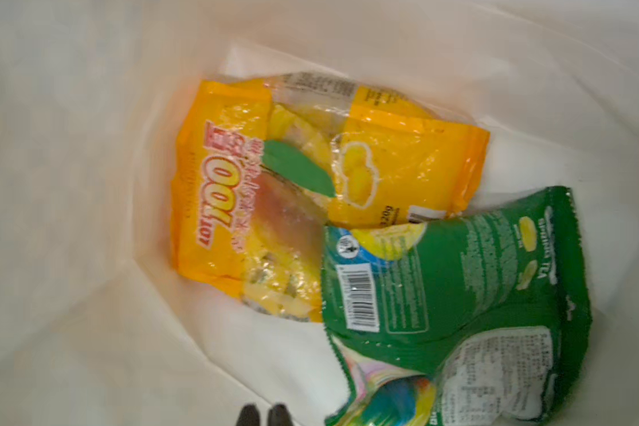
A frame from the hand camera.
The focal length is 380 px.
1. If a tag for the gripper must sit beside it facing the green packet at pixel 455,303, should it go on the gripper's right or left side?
Right
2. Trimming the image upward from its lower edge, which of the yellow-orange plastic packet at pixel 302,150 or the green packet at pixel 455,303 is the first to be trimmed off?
The green packet
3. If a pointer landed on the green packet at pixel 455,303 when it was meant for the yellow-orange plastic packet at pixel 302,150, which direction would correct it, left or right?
Left
